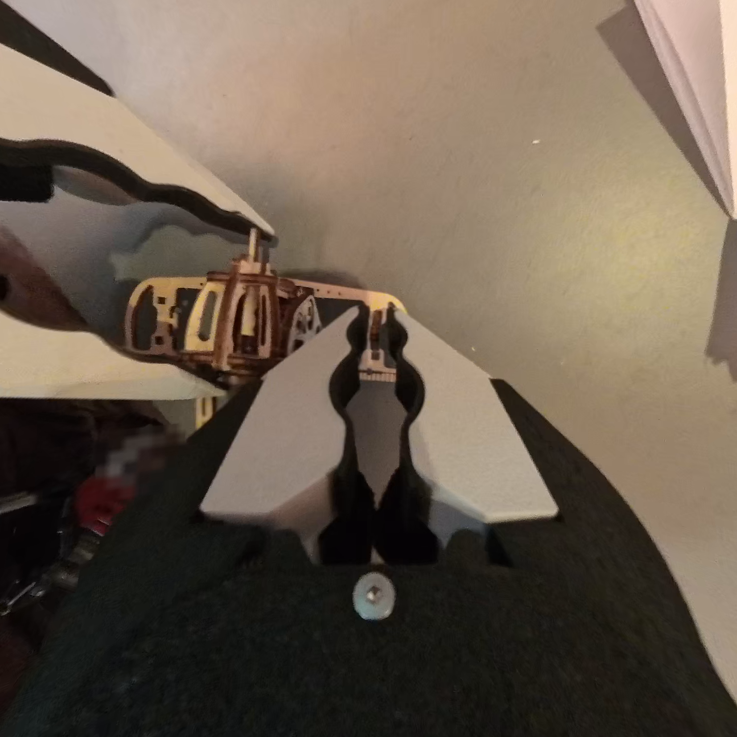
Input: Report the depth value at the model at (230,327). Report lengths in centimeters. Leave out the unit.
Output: 12.7
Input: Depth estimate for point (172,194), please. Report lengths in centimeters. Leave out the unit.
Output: 12.5
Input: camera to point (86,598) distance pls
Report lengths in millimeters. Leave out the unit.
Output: 57
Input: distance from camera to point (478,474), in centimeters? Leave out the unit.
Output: 7.1
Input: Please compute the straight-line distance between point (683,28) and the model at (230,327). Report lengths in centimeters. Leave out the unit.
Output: 18.4
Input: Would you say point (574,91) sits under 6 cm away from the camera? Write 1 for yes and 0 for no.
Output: 0
